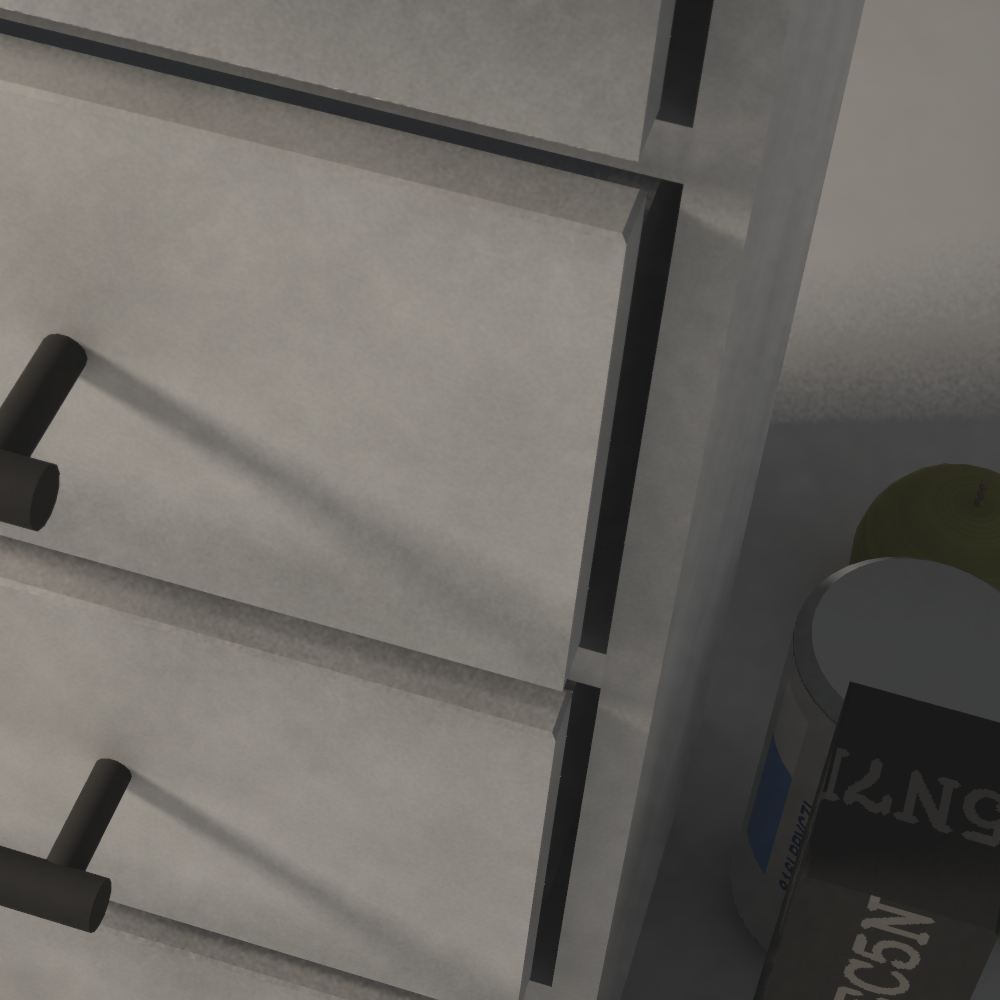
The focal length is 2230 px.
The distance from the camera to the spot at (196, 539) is 39.1 cm.
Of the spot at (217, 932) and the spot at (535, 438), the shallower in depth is the spot at (535, 438).
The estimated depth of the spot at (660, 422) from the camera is 35.3 cm.
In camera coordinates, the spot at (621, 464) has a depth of 41.0 cm.
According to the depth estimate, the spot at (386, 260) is 32.8 cm from the camera.
